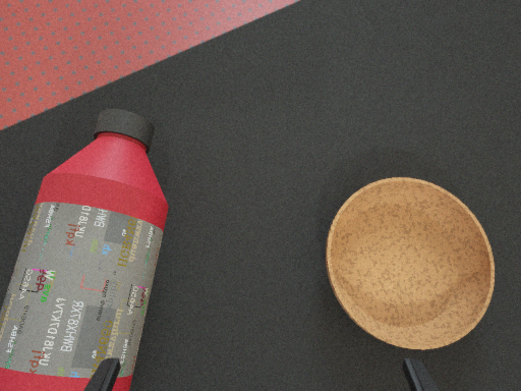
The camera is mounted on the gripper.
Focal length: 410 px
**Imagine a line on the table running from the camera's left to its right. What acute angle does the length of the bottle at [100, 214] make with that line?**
82°.

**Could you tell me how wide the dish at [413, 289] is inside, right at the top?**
9.2 centimeters.

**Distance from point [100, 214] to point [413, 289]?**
17.9 centimeters.

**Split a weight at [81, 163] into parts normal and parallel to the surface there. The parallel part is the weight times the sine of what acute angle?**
37°.

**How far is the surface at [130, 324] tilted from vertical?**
23°.

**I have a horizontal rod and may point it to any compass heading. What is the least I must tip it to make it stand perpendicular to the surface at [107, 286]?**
54°.

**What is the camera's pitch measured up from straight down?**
18°.

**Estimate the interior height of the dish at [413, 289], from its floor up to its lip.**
1.9 centimeters.

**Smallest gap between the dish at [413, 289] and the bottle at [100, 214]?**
8.9 centimeters.

